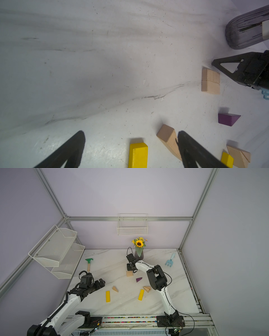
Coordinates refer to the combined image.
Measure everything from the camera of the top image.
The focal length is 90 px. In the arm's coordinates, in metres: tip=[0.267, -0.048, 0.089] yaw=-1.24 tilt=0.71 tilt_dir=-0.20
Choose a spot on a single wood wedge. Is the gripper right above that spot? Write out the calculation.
Single wood wedge: pixel (167, 136)
Where the gripper would land: (116, 120)
Error right in the picture: about 0.089 m
Error up in the picture: about -0.031 m
Picture right, in the arm's axes = (cos(yaw), sin(yaw)) = (cos(-1.24), sin(-1.24)) = (0.325, -0.946)
Picture up, in the arm's axes = (-sin(yaw), cos(yaw)) = (0.946, 0.325)
Move = error right * picture right + error up * picture up = 0.089 * (0.325, -0.946) + (-0.031) * (0.946, 0.325) = (0.000, -0.094) m
Goal = tip + move = (0.267, -0.048) + (0.000, -0.094) = (0.267, -0.142) m
Distance to move = sqrt(0.000^2 + (-0.094)^2) = 0.094 m
Lined up (within 0.02 m)? 0.094 >= 0.02, so no
